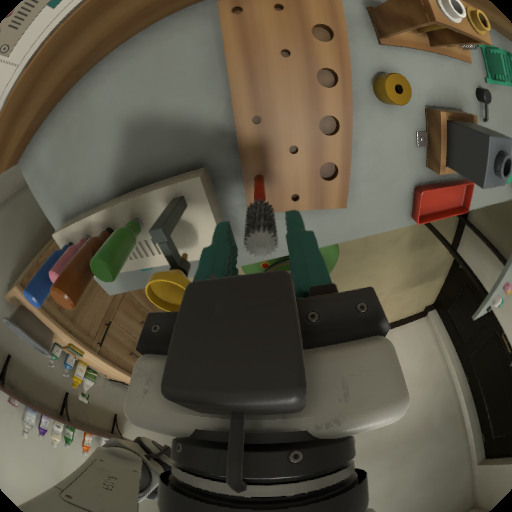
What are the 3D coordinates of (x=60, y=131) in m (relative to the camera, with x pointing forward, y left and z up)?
(0.186, 0.316, 0.201)

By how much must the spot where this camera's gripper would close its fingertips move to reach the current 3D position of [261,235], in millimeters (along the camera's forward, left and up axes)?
(-18, -1, -5)

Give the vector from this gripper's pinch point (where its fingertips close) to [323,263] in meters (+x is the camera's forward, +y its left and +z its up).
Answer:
(-0.059, -0.030, -0.022)

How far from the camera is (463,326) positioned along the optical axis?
126.9 cm

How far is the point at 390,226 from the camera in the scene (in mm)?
309

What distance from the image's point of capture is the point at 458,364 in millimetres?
1243

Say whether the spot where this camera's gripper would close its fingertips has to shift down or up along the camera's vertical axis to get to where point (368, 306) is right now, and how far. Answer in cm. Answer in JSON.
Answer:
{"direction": "down", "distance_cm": 3.6}

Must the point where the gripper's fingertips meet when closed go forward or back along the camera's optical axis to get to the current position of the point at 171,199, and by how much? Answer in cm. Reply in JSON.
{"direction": "forward", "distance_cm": 8.2}

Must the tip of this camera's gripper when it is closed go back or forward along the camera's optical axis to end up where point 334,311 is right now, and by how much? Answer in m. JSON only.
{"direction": "back", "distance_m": 0.091}

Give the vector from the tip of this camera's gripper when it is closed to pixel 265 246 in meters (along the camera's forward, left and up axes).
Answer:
(-0.013, -0.003, -0.012)

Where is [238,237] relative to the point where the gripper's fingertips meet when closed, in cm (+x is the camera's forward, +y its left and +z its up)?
(17.2, 3.1, 1.1)

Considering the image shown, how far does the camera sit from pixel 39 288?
0.620ft

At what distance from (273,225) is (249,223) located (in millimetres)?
18

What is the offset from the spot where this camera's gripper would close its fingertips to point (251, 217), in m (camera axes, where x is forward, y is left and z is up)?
(-0.002, 0.006, 0.010)

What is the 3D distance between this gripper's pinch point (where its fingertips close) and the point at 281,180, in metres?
0.124

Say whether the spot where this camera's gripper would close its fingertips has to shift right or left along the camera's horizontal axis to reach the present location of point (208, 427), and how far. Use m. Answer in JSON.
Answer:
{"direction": "left", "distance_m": 0.016}

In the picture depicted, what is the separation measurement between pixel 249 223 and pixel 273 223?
19mm

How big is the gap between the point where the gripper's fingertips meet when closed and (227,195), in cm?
14.8

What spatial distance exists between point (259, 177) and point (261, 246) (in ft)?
0.421

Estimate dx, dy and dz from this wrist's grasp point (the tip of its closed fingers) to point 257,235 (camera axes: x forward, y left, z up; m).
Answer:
(-0.018, 0.002, -0.005)
